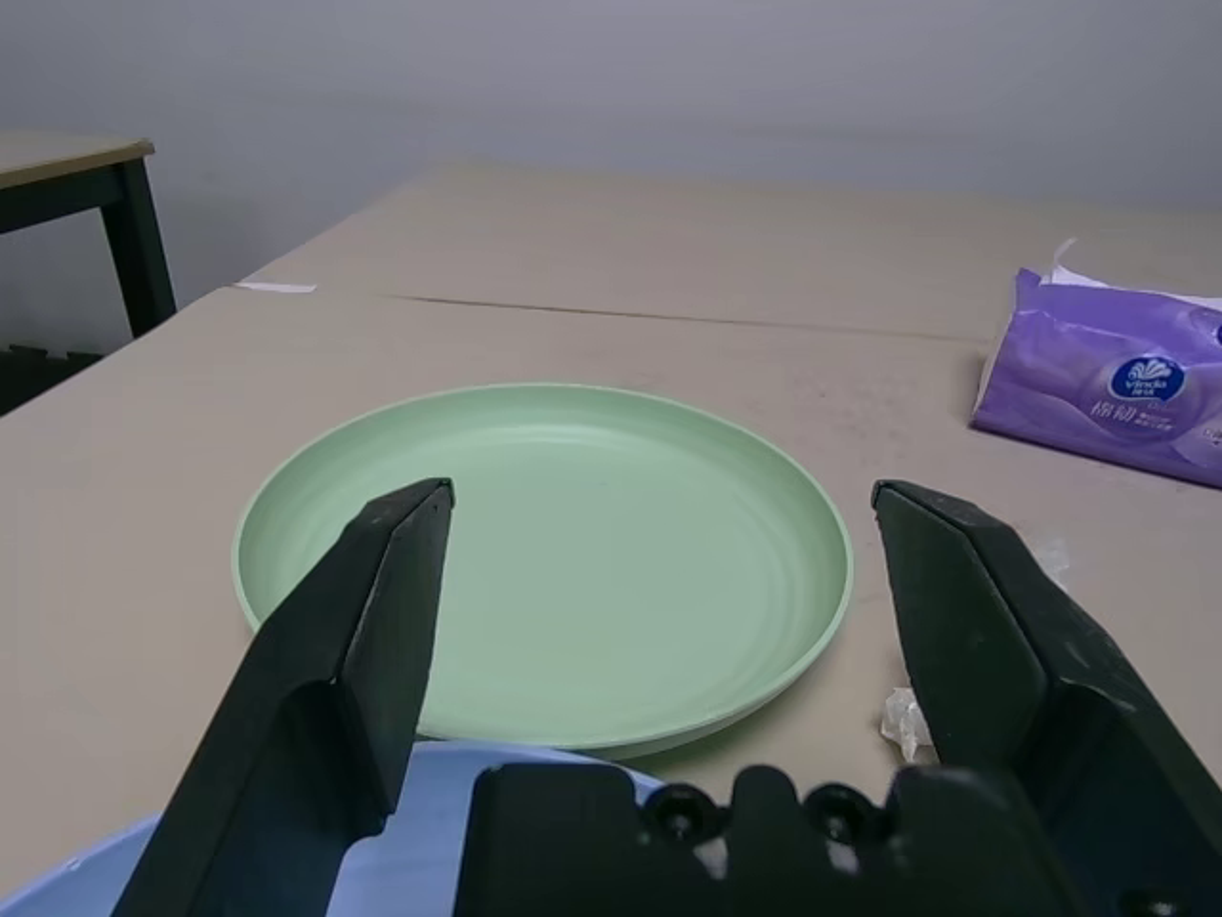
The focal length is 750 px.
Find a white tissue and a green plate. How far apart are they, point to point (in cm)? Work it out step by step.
White tissue: at (905, 726), depth ~ 19.7 cm
Green plate: at (652, 564), depth ~ 25.5 cm
Gap across the image ~ 7.3 cm
Depth gap = 25.5 - 19.7 = 5.8 cm
Straight-line distance = sqrt(gap across the image**2 + depth gap**2) = sqrt(7.3**2 + 5.8**2) = 9.3 cm
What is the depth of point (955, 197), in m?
1.012
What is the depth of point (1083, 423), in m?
0.343
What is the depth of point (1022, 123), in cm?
106.2
